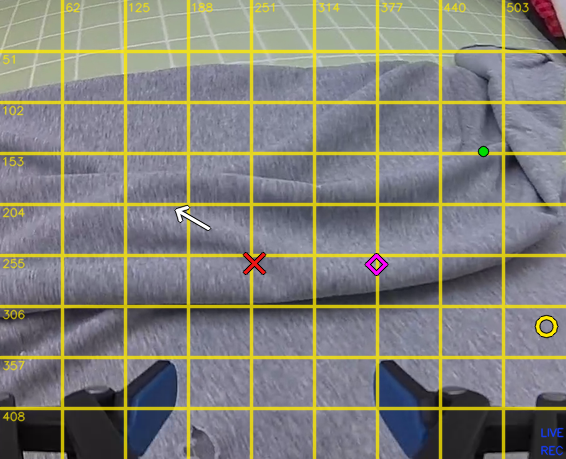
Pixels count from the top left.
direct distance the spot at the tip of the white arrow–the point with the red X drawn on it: 55 mm.
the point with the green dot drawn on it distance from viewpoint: 291 mm.
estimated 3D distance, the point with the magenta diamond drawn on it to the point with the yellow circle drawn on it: 116 mm.
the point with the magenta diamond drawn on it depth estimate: 236 mm.
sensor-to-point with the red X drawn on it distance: 229 mm.
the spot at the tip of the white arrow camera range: 248 mm.
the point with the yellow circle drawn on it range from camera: 242 mm.
